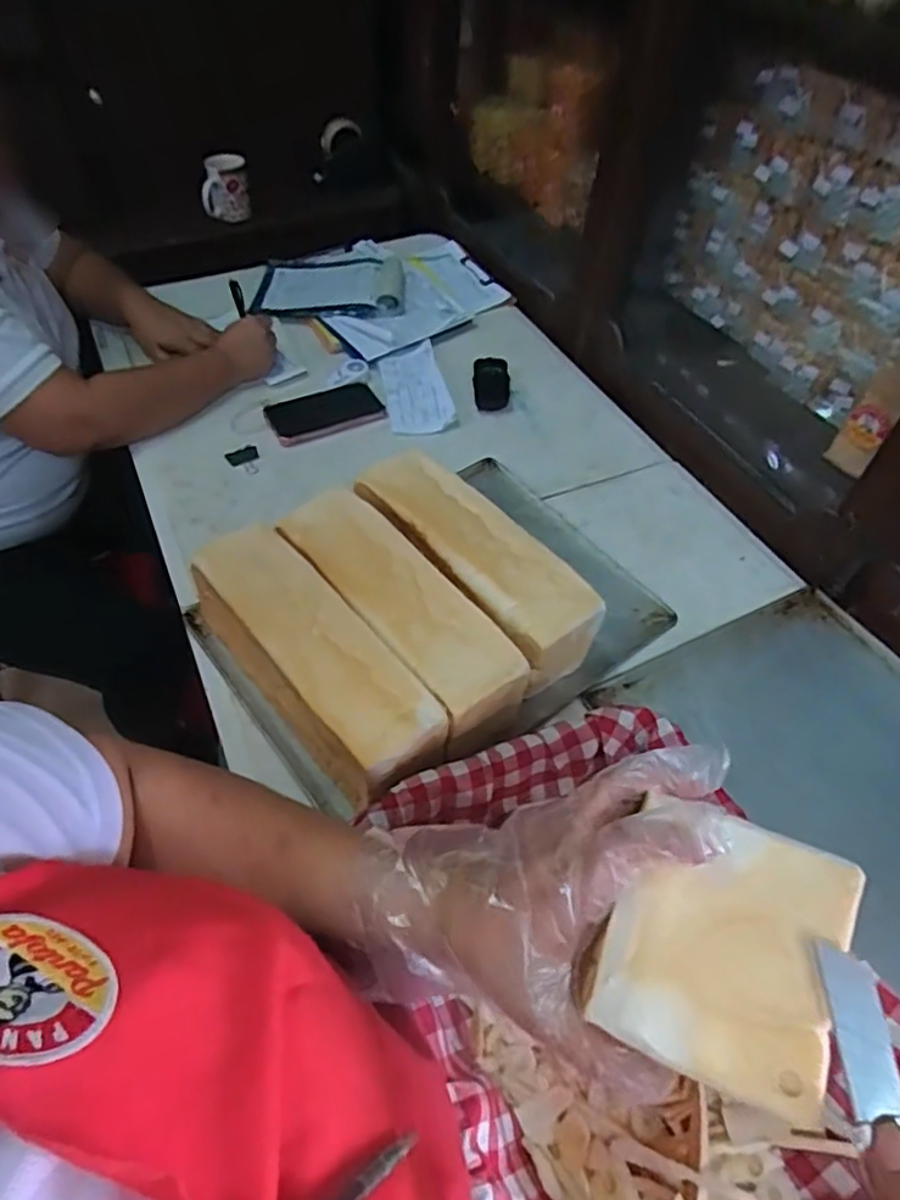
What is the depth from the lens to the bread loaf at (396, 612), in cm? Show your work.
Edge pixels: (321, 494), (501, 726)
Actual size across the view ≈ 30.0 cm
Apparent size = √((501 − 321)² + (726 − 494)²) = 294 px
Focal length ≈ 680 px
Distance from the camera = focal length × actual size / apparent size = 680 × 30.0 / 294 = 69.4 cm
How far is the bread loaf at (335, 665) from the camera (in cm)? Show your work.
Edge pixels: (208, 544), (406, 772)
Actual size across the view ≈ 28.7 cm
Apparent size = √((406 − 208)² + (772 − 544)²) = 302 px
Distance from the camera = focal length × actual size / apparent size = 680 × 28.7 / 302 = 64.6 cm
